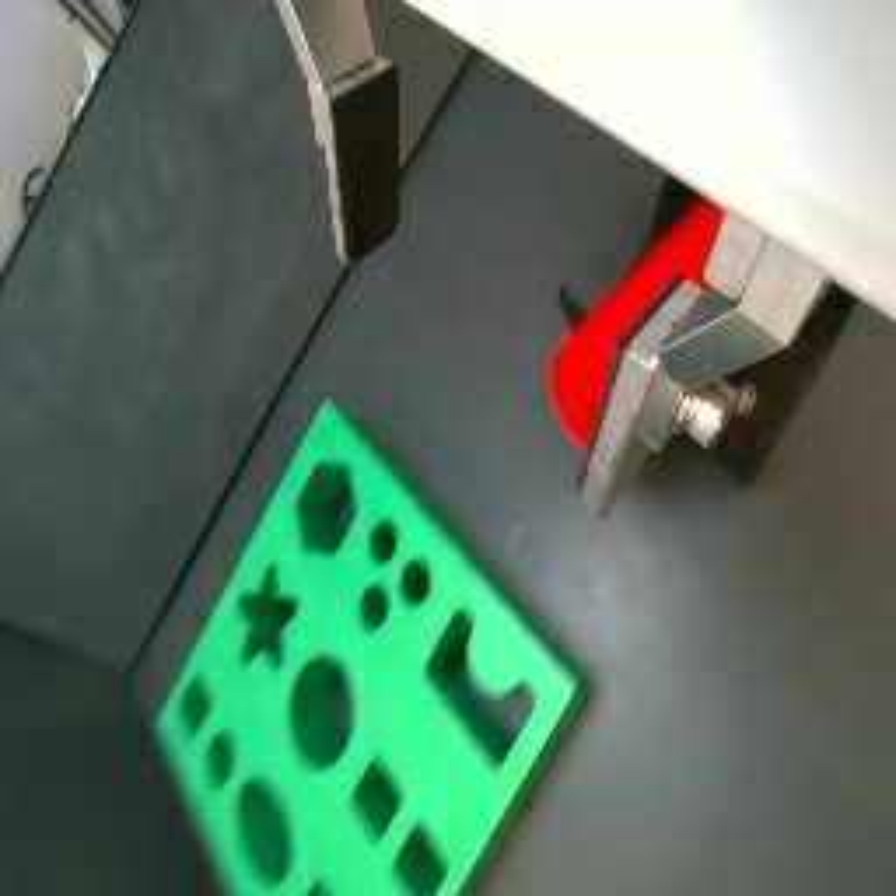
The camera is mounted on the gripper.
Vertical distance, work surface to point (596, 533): 0.0cm.
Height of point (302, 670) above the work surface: 4.7cm.
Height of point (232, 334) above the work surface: 4.6cm.
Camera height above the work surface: 36.0cm.
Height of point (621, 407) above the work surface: 24.4cm.
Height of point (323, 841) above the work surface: 4.9cm.
